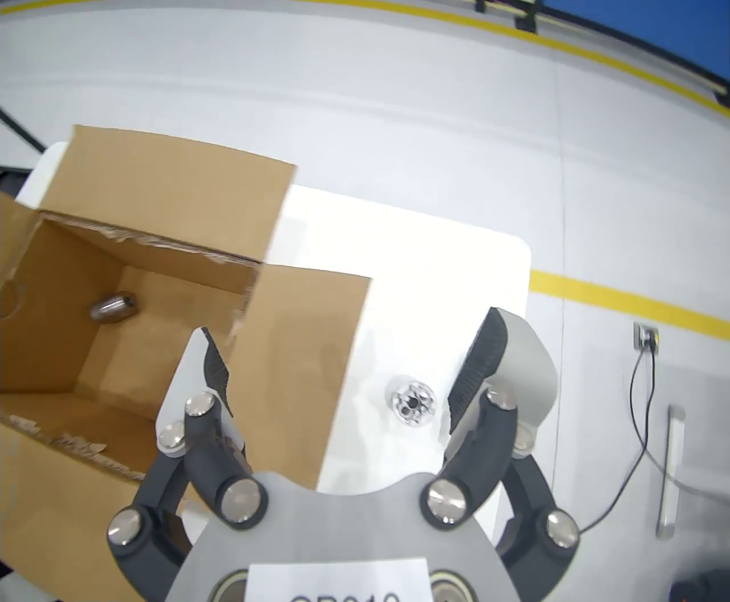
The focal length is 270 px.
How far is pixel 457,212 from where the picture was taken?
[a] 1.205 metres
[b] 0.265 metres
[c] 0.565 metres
a

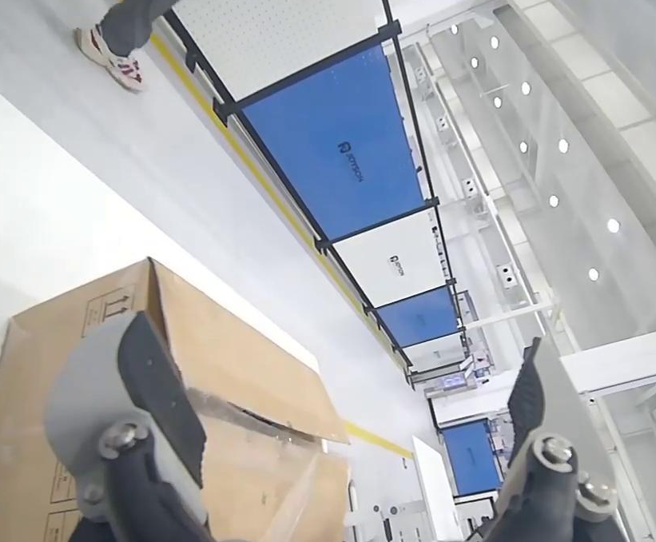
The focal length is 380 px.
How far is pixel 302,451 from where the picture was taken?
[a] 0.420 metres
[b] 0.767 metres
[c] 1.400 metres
a

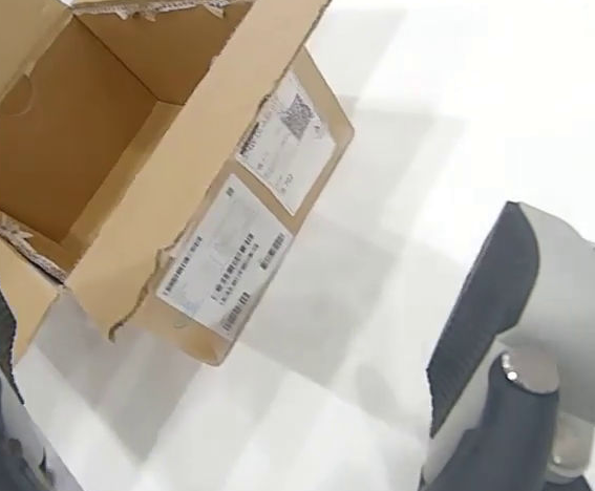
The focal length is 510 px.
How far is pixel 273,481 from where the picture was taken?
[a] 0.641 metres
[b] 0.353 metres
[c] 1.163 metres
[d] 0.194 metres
b

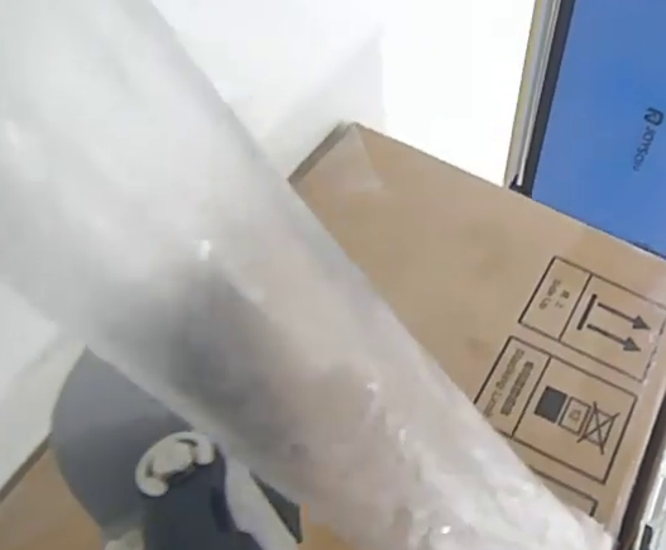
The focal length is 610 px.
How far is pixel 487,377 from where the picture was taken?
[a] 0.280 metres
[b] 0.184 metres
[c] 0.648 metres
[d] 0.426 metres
b

